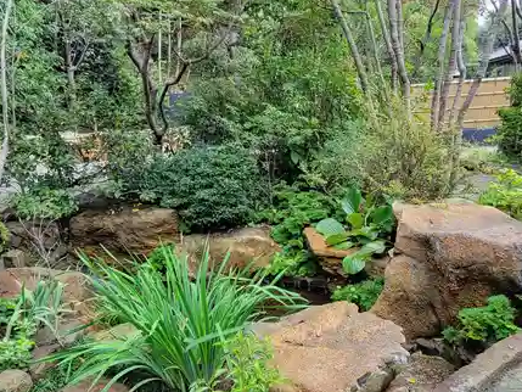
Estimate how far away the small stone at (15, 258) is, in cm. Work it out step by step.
Edge pixels: (2, 258), (25, 258)
Actual span ≈ 19.9 cm
Span in the image = 25 - 2 = 23 px
Focal length ≈ 430 px
Depth = focal length × actual span / span in the image = 430 × 19.9 / 23 = 372.0 cm
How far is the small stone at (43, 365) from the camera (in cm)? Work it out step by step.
Edge pixels: (47, 344), (36, 379)
Actual span ≈ 17.0 cm
Span in the image = √((47 - 36)² + (379 - 344)²) = 37 px
Depth = focal length × actual span / span in the image = 430 × 17.0 / 37 = 197.6 cm
